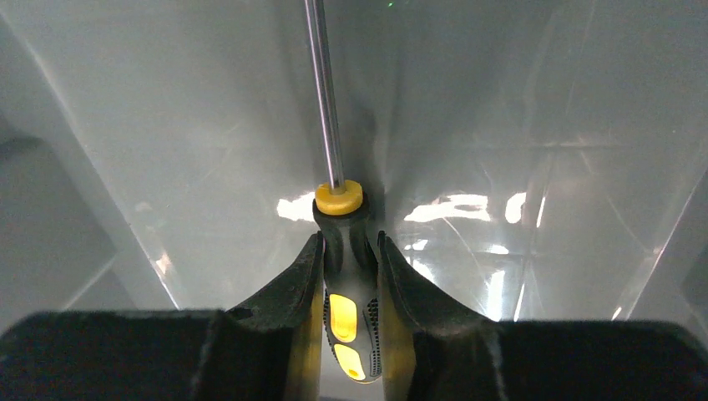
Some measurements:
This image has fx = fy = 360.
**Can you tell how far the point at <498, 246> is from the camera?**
approx. 15.2 cm

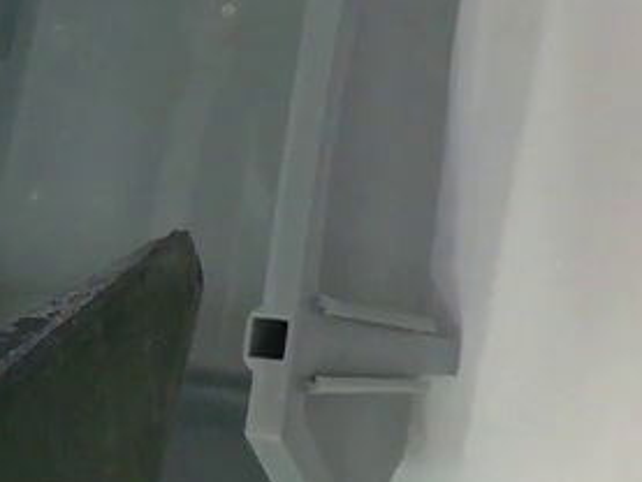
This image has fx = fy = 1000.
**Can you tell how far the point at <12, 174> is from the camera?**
approx. 57.7 cm

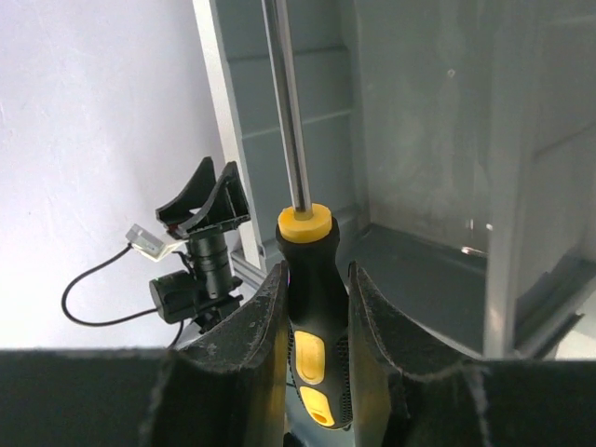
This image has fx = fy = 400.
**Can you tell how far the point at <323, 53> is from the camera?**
approx. 43.2 cm

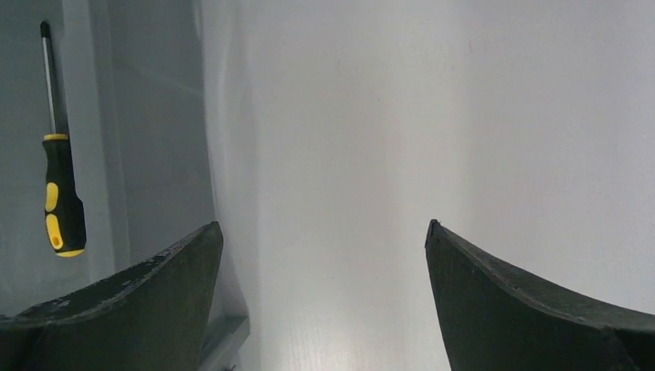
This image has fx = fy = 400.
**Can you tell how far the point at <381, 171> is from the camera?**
approx. 32.3 cm

